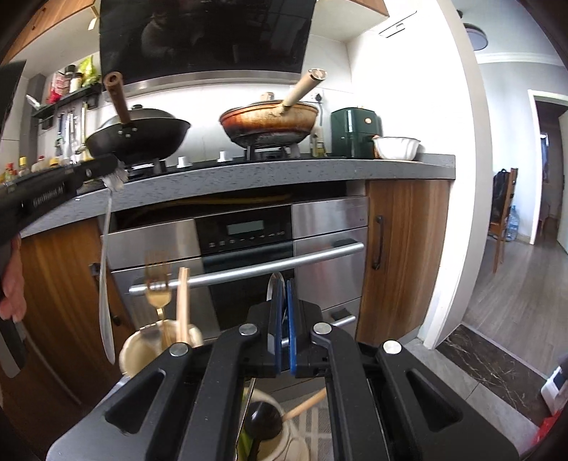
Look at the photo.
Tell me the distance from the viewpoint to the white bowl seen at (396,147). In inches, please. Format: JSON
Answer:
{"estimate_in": 26}
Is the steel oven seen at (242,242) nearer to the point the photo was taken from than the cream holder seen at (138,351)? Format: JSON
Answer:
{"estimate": false}
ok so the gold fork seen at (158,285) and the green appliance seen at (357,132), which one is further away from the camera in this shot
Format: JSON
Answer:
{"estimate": "green appliance"}
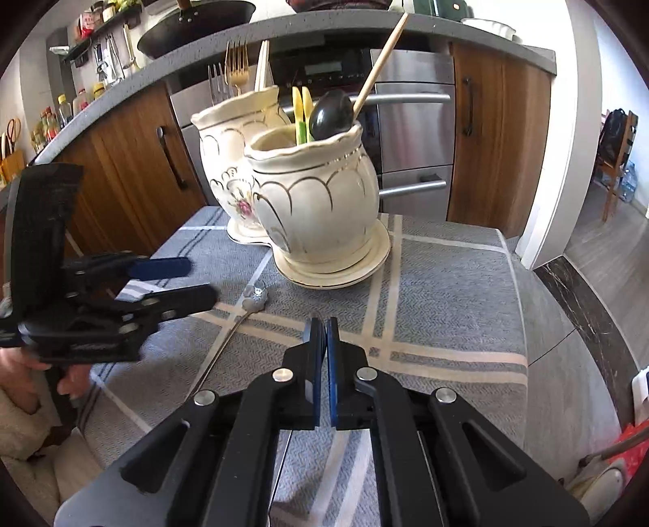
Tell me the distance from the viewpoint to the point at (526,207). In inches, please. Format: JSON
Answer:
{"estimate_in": 26}
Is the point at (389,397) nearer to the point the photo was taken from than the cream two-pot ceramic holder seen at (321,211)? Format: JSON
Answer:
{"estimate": true}
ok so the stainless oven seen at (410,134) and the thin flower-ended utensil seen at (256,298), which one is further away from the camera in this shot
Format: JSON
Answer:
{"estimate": "stainless oven"}
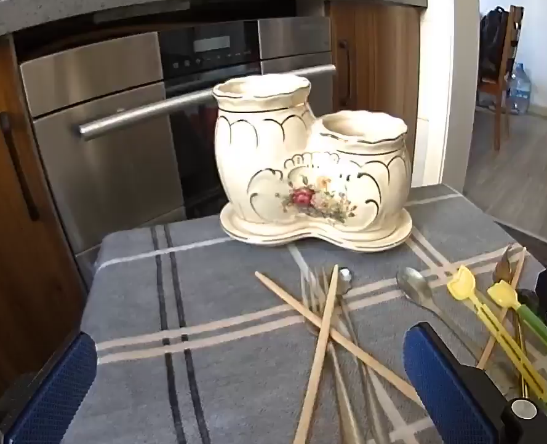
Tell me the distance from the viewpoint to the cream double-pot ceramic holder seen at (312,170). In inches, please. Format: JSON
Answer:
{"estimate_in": 12}
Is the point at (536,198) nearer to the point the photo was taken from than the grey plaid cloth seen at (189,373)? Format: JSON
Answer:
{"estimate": false}
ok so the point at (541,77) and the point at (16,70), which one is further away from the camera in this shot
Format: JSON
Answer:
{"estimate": "point at (541,77)"}
